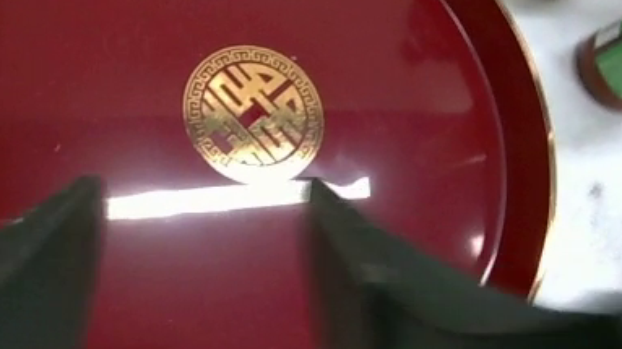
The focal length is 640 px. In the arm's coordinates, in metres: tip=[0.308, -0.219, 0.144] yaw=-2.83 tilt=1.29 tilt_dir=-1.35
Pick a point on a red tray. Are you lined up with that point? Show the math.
Red tray: pixel (207, 21)
Going straight down, the gripper lands at: (118, 275)
Offset right in the image ≈ 0.036 m
Offset up in the image ≈ 0.124 m
Image right, in the arm's axes = (cos(yaw), sin(yaw)) = (cos(-2.83), sin(-2.83)) = (-0.952, -0.307)
Image up, in the arm's axes = (-sin(yaw), cos(yaw)) = (0.307, -0.952)
Move = offset right × image right + offset up × image up = 0.036 × (-0.952, -0.307) + 0.124 × (0.307, -0.952) = (0.004, -0.129) m
New position = tip + move = (0.308, -0.219) + (0.004, -0.129) = (0.312, -0.348) m
Length of the move = √(0.004² + (-0.129)²) = 0.129 m
Lined up (within 0.02 m)? 0.129 ≥ 0.02, so no
